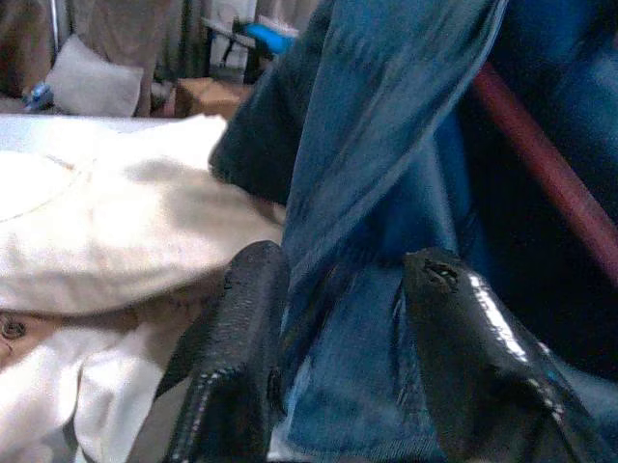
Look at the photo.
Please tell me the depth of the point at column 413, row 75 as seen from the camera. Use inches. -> 6.2 inches
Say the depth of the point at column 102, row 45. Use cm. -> 110.5 centimetres
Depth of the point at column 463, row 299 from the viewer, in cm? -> 7.1 centimetres
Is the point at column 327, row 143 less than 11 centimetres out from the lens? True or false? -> false
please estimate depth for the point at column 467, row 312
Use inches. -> 2.7 inches
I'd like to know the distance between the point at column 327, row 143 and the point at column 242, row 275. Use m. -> 0.115 metres
